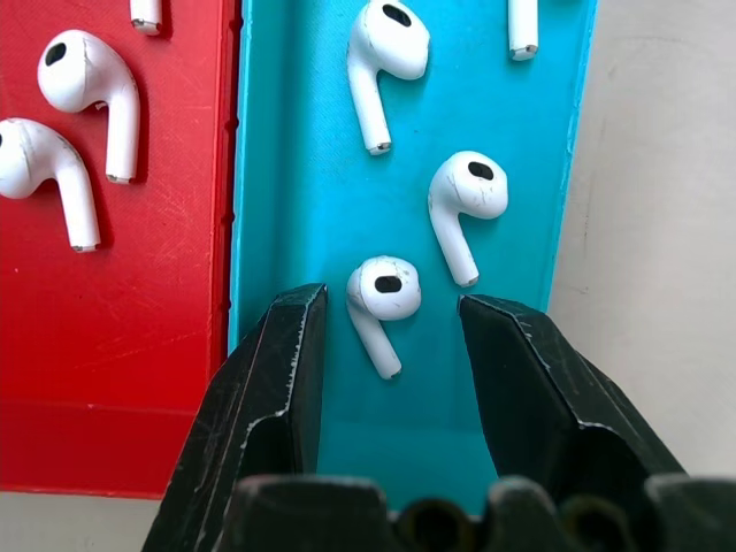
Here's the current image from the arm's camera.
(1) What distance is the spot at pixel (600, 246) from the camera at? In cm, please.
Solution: About 11.3cm
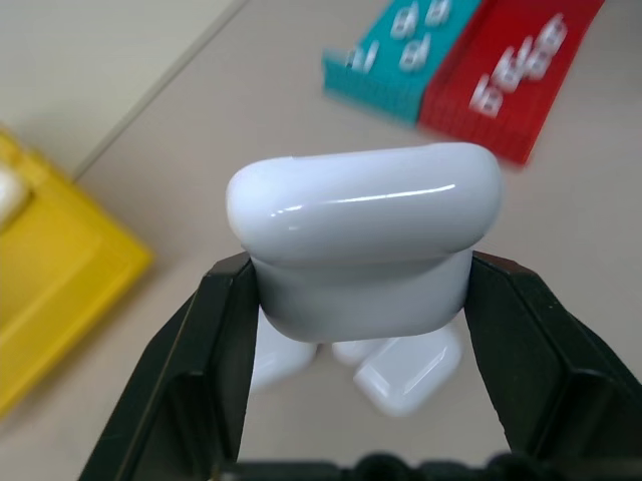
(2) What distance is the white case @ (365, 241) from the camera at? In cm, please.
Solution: About 7.3cm
